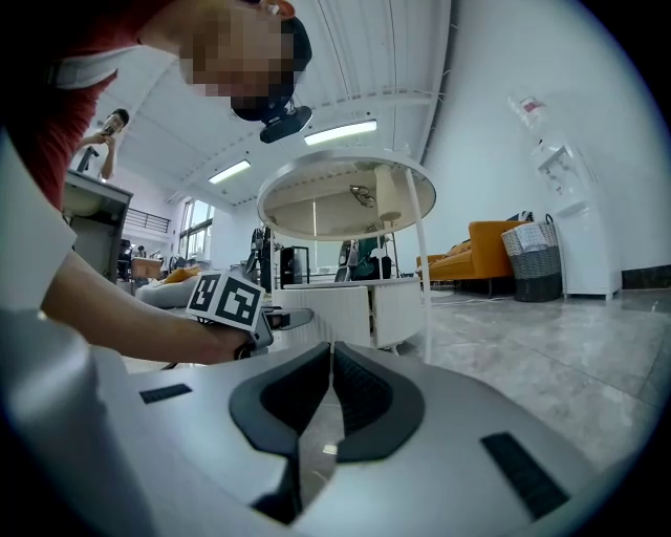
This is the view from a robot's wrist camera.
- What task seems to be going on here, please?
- Handling or setting up a gripper
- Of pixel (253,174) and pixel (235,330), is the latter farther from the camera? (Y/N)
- N
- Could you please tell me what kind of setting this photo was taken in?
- A bright indoor room
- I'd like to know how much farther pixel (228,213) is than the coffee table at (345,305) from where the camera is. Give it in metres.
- Roughly 4.30 m farther from the camera.
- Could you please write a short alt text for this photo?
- A fisheye view past dark gripper jaws shows a person in a red top leaning over near a round white table.
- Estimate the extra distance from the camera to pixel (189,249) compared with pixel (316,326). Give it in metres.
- It's 4.70 m deeper.
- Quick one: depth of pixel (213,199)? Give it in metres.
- The camera is 3.82 m from pixel (213,199).
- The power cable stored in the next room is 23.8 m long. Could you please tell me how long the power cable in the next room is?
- The power cable in the next room is 23.8 m long.
